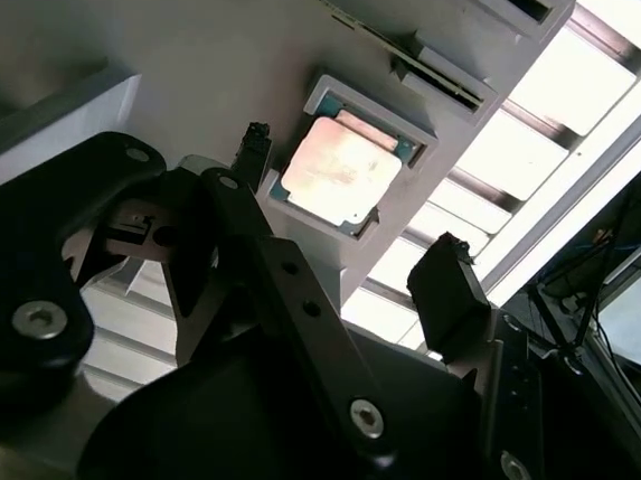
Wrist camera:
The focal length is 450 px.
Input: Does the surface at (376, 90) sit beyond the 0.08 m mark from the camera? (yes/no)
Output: yes
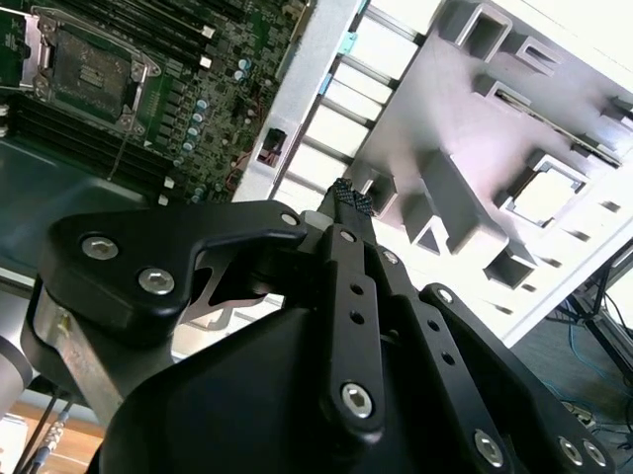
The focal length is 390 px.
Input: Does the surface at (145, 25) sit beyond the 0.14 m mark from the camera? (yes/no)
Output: yes
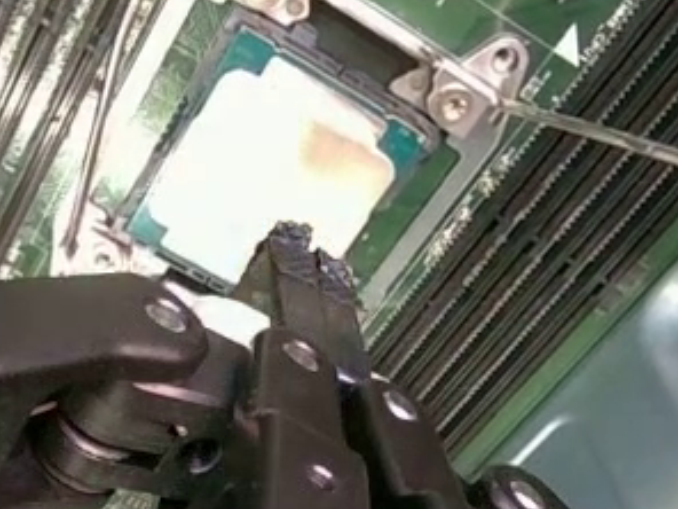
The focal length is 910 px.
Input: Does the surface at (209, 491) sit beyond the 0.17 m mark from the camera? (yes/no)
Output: no
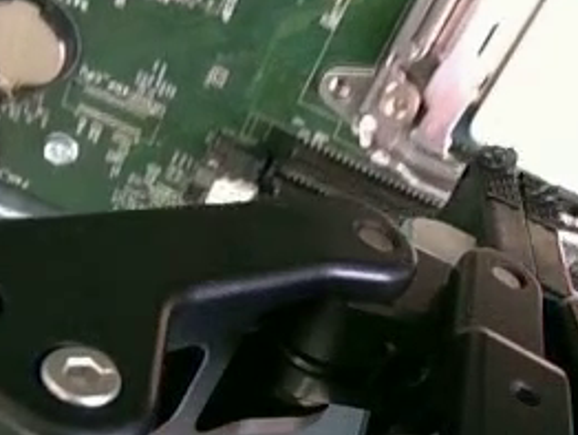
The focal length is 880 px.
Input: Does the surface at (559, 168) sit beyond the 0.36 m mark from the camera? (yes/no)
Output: no
